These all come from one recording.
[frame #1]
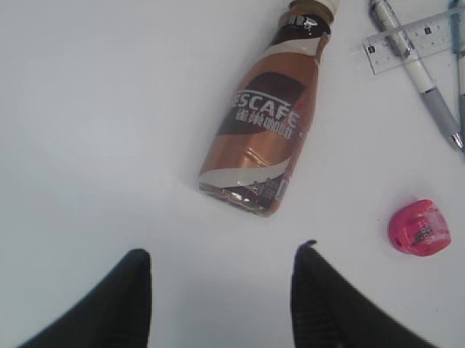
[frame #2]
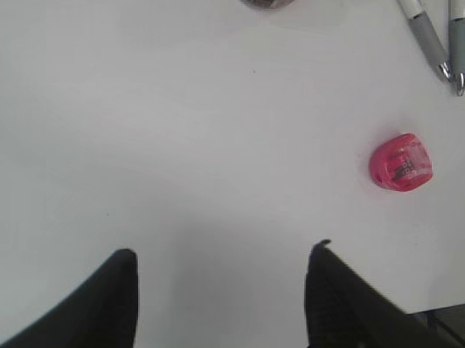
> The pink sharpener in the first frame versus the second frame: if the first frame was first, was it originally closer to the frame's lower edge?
Yes
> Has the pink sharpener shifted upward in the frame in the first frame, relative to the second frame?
No
